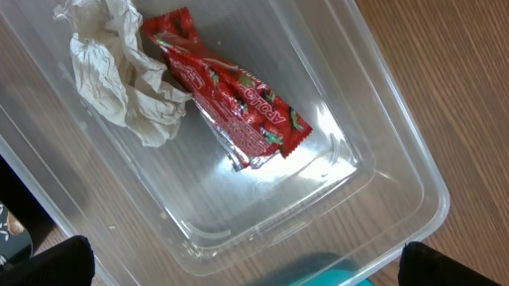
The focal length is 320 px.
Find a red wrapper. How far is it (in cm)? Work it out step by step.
Position in the image: (258, 125)
Opposite edges: (146, 20), (278, 152)
Size in the image = √((278 - 146)² + (152 - 20)²) = 187 px
Real size ≈ 13.0 cm
Depth = focal length · real size / size in the image = 320 · 13.0 / 187 = 22.2 cm
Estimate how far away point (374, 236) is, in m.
0.30
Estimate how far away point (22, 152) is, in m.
0.27
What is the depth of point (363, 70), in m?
0.27
